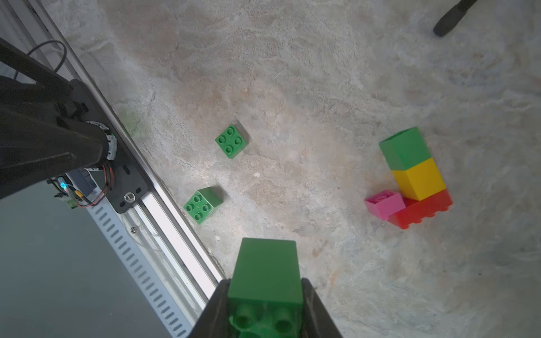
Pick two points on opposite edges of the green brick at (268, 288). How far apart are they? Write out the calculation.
Real size: about 3.1 cm
Endpoints: (229, 286), (302, 291)
Size in pixels = sqrt((302 - 229)^2 + (291 - 286)^2) = 73 px
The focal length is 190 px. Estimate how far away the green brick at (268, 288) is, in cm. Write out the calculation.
Depth = focal length * real size / size in pixels = 190 * 3.1 / 73 = 8.1 cm
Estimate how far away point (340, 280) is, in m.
0.28
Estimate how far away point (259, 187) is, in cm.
28.7
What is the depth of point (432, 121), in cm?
25.3
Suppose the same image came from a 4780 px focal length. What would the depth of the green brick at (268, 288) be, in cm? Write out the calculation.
Depth = focal length * real size / size in pixels = 4780 * 3.1 / 73 = 203.0 cm
